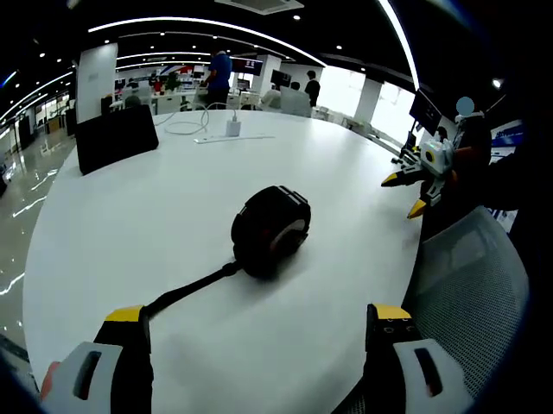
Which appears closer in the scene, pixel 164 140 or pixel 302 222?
pixel 302 222

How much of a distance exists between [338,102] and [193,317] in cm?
628.0

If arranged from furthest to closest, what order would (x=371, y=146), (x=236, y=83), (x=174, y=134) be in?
1. (x=236, y=83)
2. (x=371, y=146)
3. (x=174, y=134)

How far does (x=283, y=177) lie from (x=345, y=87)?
6.034 m

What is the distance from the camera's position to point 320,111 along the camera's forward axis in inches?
183.60

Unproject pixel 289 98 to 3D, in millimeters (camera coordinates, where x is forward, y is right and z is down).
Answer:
(1547, 239, -1202)

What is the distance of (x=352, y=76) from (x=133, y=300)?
646.8cm

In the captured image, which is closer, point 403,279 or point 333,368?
point 333,368

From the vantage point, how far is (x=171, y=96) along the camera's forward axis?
238.2cm

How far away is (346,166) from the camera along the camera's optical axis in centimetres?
57.5

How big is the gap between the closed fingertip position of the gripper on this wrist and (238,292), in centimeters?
7.3

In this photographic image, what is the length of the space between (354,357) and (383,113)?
18.920 feet

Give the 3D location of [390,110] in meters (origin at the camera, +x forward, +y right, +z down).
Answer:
(3.576, 3.455, -3.007)

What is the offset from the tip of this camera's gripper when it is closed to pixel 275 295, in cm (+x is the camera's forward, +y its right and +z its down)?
(6.9, 0.6, 2.4)

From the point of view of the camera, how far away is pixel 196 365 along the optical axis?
0.369 ft

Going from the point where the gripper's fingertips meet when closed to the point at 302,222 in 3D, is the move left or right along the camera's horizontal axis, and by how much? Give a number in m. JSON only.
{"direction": "right", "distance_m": 0.035}

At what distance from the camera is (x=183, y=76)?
12.053 feet

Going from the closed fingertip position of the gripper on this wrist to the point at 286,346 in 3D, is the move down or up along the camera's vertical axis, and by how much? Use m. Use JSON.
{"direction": "down", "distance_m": 0.063}

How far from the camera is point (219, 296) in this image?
17.1 cm

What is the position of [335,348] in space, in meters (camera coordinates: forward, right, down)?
(0.145, 0.072, 0.134)

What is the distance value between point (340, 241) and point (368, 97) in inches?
229.29

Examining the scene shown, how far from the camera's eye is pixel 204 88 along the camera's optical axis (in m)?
2.577

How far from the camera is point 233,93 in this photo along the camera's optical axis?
323.7 cm

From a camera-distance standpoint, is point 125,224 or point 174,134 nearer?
point 125,224

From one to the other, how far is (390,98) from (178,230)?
587.3 centimetres

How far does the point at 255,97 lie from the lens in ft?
11.664

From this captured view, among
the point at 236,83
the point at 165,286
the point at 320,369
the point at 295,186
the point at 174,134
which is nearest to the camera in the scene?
the point at 320,369
